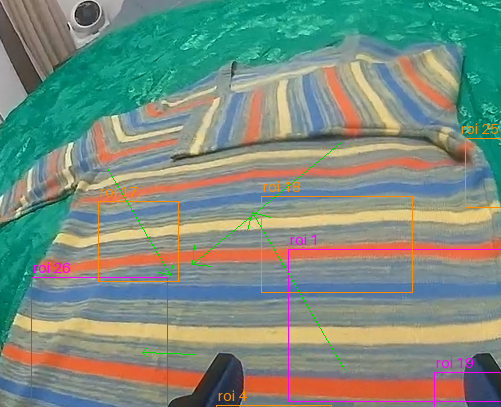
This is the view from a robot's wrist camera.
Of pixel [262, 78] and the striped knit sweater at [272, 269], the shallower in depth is the striped knit sweater at [272, 269].
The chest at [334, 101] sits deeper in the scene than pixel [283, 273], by 117 mm.
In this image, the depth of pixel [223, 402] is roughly 97 mm.
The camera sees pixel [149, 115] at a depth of 456 mm.
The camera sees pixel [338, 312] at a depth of 184 mm.
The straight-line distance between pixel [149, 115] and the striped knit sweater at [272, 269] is 312 mm.
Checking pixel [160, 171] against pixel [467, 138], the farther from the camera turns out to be pixel [160, 171].
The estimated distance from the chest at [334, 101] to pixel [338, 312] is 211 mm.
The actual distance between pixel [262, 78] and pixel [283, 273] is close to 281 mm.
